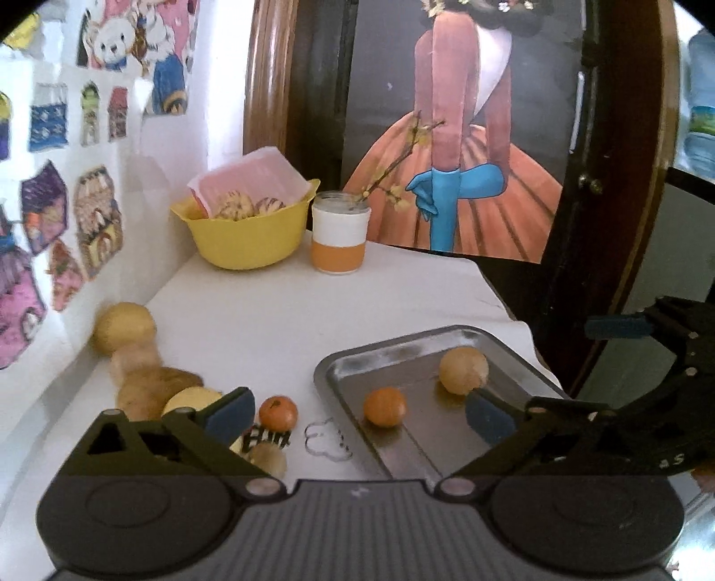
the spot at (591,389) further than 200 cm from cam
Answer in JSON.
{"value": false}
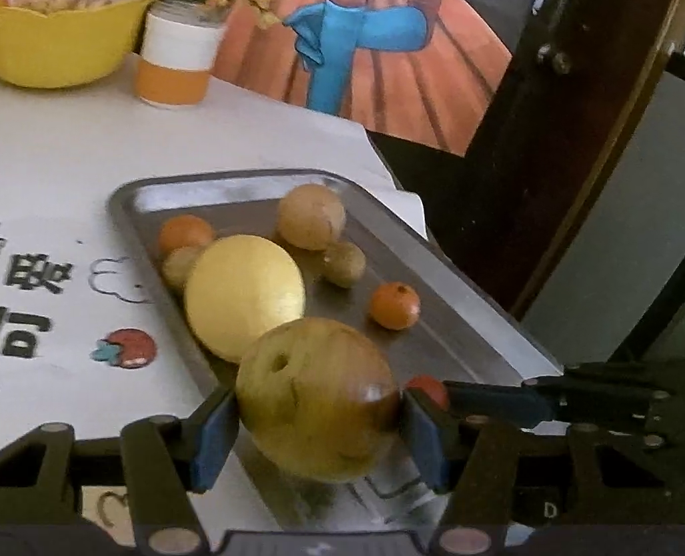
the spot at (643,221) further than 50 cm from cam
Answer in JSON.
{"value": true}
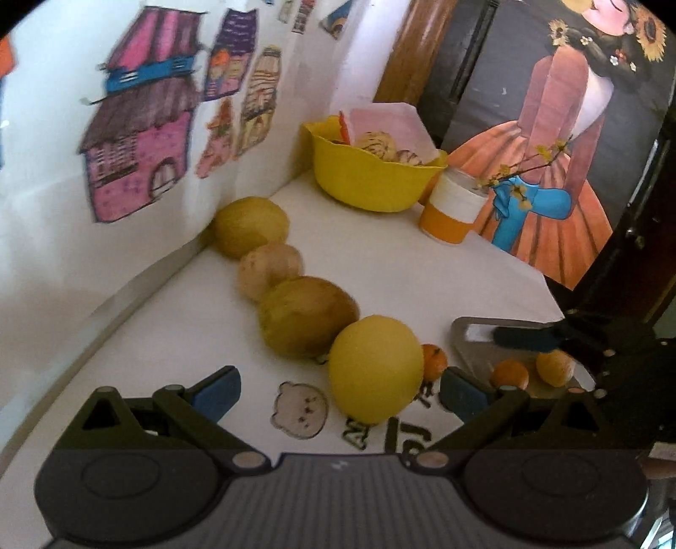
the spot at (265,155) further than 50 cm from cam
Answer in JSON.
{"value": false}
